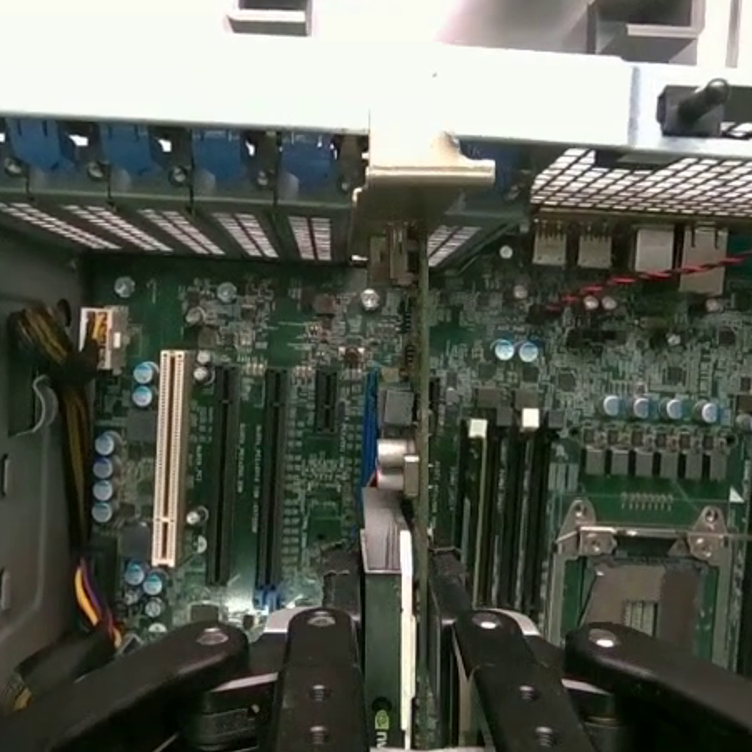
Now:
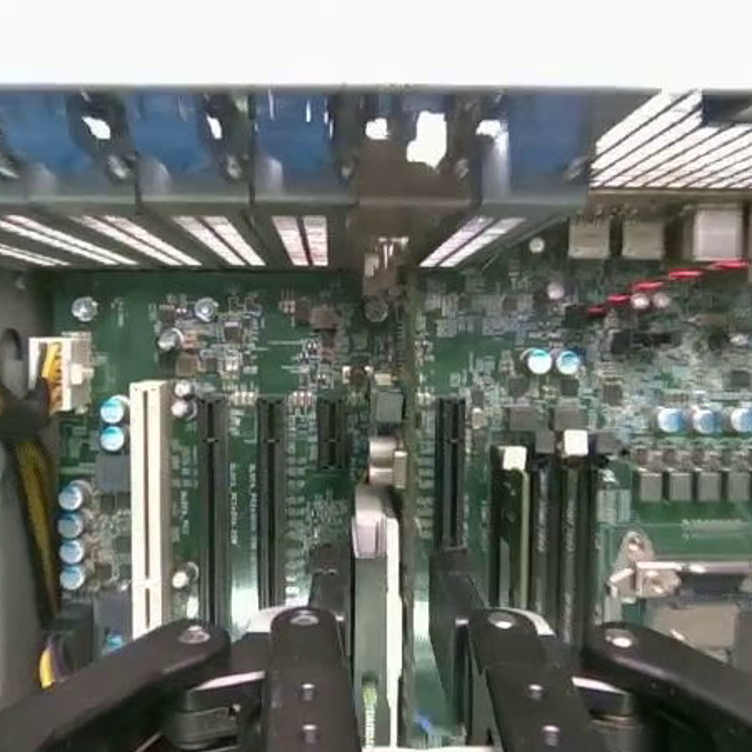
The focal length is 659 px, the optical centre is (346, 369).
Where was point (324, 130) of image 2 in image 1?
[330, 154]
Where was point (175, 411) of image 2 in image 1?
[197, 375]
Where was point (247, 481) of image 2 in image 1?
[254, 439]
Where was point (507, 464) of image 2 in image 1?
[472, 433]
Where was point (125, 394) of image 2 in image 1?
[155, 360]
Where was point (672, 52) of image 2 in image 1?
[557, 121]
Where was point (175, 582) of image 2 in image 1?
[189, 520]
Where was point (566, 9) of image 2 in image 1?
[489, 90]
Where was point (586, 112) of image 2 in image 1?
[521, 150]
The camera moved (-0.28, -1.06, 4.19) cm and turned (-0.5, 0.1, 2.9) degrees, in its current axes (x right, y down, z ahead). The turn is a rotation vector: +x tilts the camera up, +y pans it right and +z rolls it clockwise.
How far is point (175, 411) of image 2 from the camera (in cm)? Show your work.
In image 1: (197, 375)
Lens distortion: small
Without the rotation = (197, 375) rotated by (0.5, -0.1, -2.9) degrees = (196, 377)
Disparity in y = 377 - 411 = -34 px
Pixels from centre = 377 - 369 = 8 px
Depth = (focal length * move down - pixels from centre * move ahead) / disparity = (659 * (-1.06) - 8 * 4.19) / (-34) = (-698.54 - 33.52) / (-34) = -732.06 / (-34) = 21.5 cm
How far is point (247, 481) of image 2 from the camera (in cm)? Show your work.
In image 1: (254, 439)
Lens distortion: small
Without the rotation = (254, 439) rotated by (0.5, -0.1, -2.9) degrees = (256, 438)
Disparity in y = 438 - 481 = -43 px
Pixels from centre = 438 - 369 = 69 px
Depth = (focal length * move down - pixels from centre * move ahead) / disparity = (659 * (-1.06) - 69 * 4.19) / (-43) = (-698.54 - 289.11) / (-43) = -987.65 / (-43) = 23.0 cm
